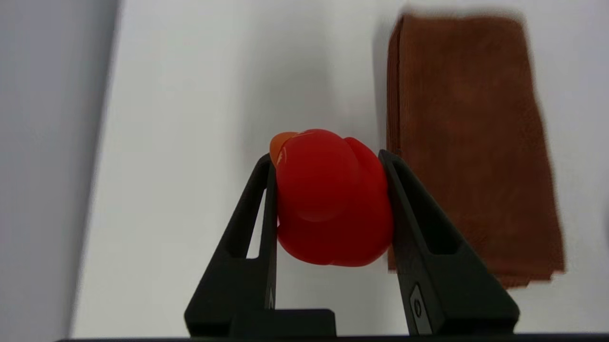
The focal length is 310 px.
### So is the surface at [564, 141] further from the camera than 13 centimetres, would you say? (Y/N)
Y.

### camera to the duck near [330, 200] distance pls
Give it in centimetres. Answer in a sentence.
The depth of the duck near [330, 200] is 9.3 centimetres.

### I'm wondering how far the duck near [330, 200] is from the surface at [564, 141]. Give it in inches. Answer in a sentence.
The estimated distance from the duck near [330, 200] to the surface at [564, 141] is 8.3 inches.

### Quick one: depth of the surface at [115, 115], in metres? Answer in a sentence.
The surface at [115, 115] has a depth from the camera of 0.283 metres.

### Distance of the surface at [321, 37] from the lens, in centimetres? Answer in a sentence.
Along the camera's viewing axis, the surface at [321, 37] is 26.6 centimetres out.

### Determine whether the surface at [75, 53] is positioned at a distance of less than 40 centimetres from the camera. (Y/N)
Y.

